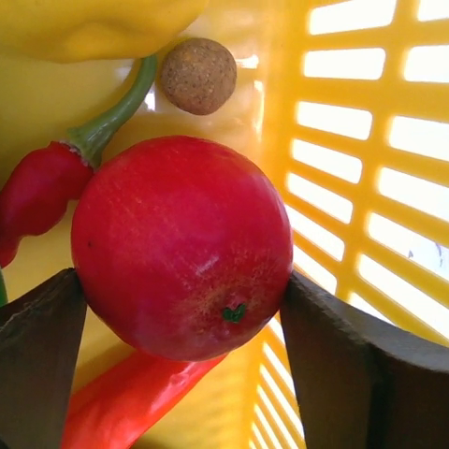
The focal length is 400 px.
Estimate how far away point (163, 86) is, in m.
0.152
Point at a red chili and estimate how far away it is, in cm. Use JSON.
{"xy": [33, 192], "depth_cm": 14.3}
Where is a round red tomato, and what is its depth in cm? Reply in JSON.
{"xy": [178, 243], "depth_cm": 10.7}
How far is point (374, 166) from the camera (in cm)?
12.4
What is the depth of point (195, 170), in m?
0.114
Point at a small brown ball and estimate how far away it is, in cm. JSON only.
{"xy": [199, 76], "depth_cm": 14.3}
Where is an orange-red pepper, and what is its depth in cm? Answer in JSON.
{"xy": [132, 398], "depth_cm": 19.3}
